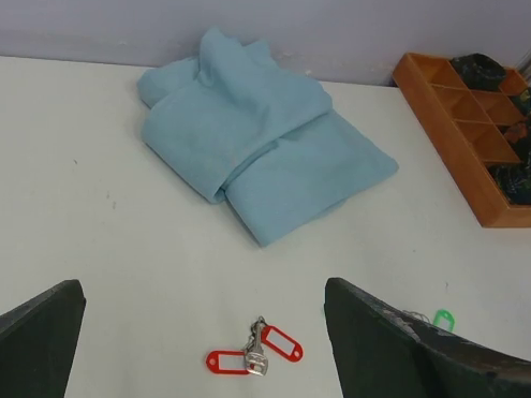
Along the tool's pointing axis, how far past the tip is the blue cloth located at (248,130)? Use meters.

It's 0.332 meters.

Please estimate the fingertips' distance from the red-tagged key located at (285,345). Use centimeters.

About 30.4 centimeters.

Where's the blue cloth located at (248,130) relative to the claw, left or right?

Right, I think.

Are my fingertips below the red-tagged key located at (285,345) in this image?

No.

